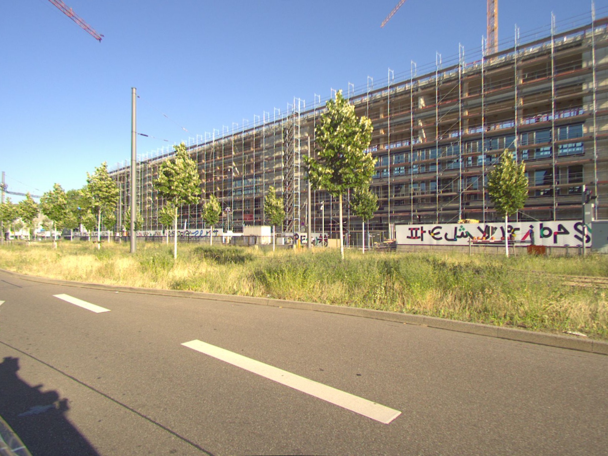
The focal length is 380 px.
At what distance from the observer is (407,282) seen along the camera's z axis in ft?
29.6

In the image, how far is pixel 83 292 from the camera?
9.29m

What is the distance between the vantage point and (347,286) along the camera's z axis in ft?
27.9

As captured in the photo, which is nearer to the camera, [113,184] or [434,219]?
[113,184]

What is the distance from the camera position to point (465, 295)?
741 centimetres

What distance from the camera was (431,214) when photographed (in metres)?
44.9

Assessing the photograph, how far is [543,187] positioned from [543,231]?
704cm

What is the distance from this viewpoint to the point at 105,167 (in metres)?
24.6

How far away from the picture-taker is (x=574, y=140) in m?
35.6

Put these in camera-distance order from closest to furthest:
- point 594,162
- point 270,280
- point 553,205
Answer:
point 270,280 < point 594,162 < point 553,205

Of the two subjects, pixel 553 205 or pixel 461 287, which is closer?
pixel 461 287

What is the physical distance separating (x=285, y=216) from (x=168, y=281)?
25767 millimetres

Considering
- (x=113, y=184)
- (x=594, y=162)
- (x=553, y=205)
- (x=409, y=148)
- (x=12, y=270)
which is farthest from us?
(x=409, y=148)

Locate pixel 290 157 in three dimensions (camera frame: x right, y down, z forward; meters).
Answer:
(-2.15, -10.50, 58.21)

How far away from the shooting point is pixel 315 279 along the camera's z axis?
8.60 meters

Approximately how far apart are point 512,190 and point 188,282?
62.8ft

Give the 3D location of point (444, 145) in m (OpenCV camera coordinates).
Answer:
(16.56, -9.47, 45.56)

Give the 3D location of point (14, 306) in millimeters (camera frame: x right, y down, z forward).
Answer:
(-5919, 1567, 7509)

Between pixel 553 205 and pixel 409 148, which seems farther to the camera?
pixel 409 148

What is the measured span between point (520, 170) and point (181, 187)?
18.3 meters

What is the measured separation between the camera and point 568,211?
1461 inches

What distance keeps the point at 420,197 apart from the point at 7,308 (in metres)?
43.1

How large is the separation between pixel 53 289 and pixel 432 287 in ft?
31.1
